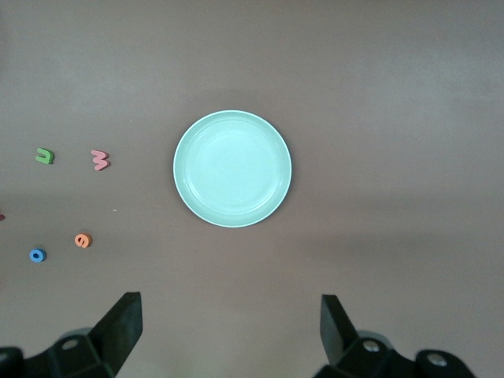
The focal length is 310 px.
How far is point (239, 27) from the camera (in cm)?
49.3
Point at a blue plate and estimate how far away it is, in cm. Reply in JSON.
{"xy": [231, 161], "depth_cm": 52.8}
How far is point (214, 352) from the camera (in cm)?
60.8
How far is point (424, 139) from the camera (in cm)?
52.5
